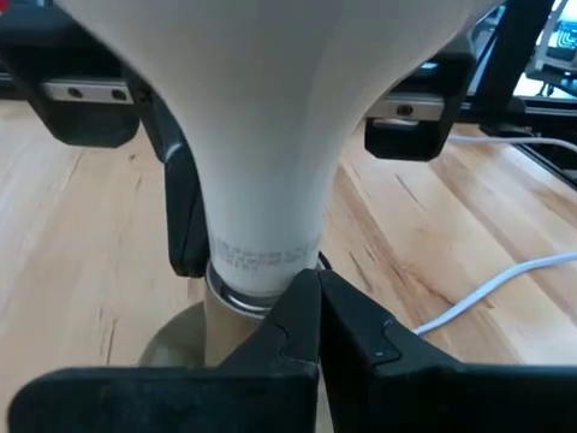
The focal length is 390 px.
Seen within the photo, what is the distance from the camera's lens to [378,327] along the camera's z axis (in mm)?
70

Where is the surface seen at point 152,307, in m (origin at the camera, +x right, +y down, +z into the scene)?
(-0.071, 0.047, 0.201)

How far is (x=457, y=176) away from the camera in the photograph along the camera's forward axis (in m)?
0.373

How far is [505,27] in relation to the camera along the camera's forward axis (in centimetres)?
44.3

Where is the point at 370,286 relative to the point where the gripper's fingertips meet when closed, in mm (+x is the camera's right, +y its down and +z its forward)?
(40, 22, 125)

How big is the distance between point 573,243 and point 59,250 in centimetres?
36.5

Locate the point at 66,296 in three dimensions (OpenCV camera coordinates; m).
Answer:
(-0.115, 0.042, 0.200)

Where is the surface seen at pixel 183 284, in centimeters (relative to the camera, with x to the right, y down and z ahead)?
(-5.9, 3.8, 21.7)

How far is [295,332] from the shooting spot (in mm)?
68

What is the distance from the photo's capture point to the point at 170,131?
152 mm

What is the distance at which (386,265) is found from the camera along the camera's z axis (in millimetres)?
253

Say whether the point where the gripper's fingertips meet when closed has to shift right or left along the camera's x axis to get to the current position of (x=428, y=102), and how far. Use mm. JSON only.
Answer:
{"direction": "right", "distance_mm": 47}

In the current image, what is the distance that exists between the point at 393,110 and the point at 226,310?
4.14 inches

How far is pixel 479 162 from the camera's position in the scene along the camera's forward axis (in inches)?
15.87

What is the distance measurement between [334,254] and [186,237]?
145mm

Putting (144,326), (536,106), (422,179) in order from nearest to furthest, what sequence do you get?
(144,326), (422,179), (536,106)

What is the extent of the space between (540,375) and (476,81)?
0.537 m

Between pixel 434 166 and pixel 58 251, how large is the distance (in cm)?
32.6

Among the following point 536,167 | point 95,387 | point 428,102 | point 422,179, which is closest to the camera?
point 95,387

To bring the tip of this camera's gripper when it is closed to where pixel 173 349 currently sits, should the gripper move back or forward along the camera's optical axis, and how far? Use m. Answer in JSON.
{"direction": "forward", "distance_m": 0.073}

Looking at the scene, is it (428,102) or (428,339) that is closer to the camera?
(428,102)

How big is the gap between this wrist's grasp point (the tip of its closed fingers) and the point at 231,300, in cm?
2.8

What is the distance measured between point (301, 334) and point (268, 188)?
3.8 centimetres

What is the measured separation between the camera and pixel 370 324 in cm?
7.2

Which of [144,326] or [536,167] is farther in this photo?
[536,167]

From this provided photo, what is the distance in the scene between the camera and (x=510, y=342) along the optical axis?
212 millimetres
